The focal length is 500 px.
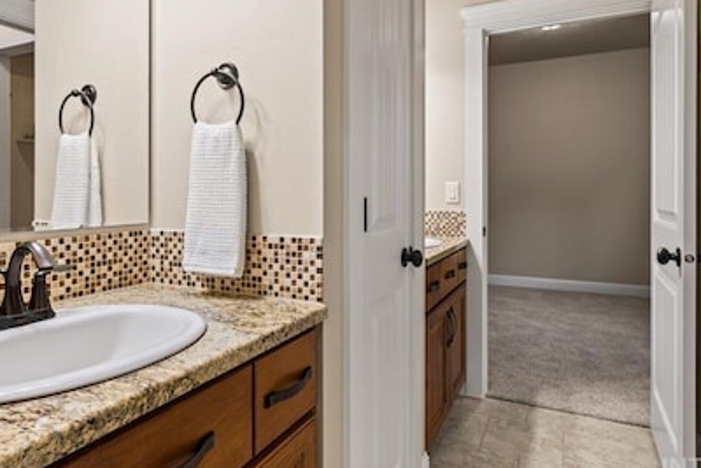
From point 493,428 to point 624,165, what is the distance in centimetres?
402

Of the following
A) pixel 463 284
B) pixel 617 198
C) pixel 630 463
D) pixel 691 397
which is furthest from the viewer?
pixel 617 198

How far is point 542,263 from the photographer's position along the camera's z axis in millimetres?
5966

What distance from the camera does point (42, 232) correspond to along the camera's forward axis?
116 cm

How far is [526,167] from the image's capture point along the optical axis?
5926 mm

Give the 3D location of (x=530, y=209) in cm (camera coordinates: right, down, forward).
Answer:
(206, -31, 597)

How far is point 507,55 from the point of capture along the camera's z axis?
539 centimetres

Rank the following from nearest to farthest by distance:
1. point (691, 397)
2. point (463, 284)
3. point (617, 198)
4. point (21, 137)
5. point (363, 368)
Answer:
point (21, 137) < point (363, 368) < point (691, 397) < point (463, 284) < point (617, 198)

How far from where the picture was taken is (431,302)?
217cm

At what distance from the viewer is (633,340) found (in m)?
3.96

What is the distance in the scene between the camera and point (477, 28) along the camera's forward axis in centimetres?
290

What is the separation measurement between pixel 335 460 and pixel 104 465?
0.75 meters

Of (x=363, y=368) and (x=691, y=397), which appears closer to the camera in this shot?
(x=363, y=368)

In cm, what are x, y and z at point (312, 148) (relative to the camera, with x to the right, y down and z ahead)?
(-9, -21, 118)

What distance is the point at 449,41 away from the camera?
3.00m

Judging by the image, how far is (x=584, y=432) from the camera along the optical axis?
98.9 inches

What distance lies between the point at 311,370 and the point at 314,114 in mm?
585

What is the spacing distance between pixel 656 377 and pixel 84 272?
231cm

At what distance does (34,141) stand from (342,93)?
0.77 metres

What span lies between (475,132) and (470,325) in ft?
3.58

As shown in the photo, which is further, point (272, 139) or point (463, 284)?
point (463, 284)

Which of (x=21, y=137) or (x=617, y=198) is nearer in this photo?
(x=21, y=137)

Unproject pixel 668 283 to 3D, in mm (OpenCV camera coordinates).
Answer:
(1180, 173, 1991)
